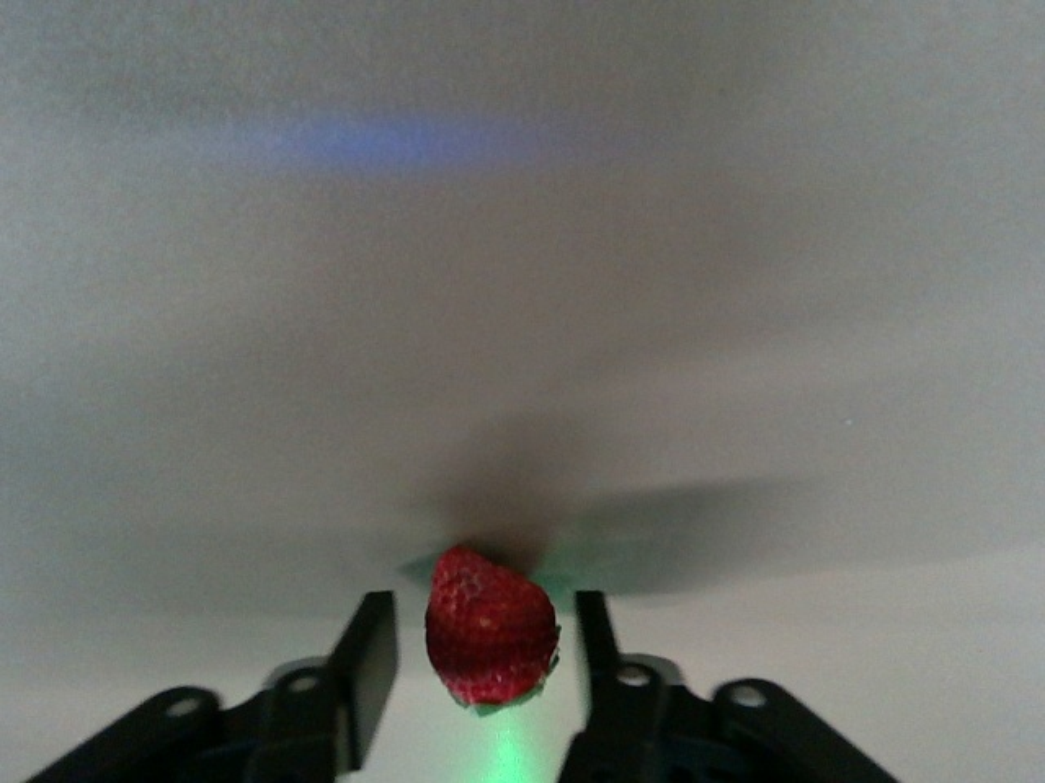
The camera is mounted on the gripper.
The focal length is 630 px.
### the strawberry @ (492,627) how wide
I'd put it at 0.030 m.

